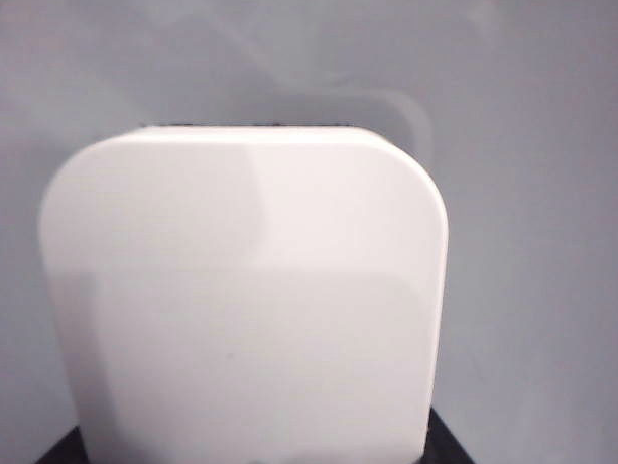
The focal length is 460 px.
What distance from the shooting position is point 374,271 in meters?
0.075

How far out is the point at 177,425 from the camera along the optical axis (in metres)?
0.084

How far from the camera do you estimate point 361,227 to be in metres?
0.073

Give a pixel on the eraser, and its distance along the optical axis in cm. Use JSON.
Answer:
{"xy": [246, 293], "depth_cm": 7.6}

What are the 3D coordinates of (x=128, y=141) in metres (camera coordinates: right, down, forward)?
(-0.026, -0.013, 0.068)

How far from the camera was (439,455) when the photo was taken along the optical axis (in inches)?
3.24

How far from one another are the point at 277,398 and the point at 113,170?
4.8 cm

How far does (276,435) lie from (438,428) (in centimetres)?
3.0

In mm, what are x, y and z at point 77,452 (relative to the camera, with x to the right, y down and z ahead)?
(-41, 39, 81)

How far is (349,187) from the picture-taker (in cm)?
7.1

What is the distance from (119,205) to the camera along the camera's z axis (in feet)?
0.231

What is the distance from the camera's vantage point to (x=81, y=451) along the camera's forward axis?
81 mm

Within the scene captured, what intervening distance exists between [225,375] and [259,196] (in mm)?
33

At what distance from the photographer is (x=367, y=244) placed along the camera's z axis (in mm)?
74
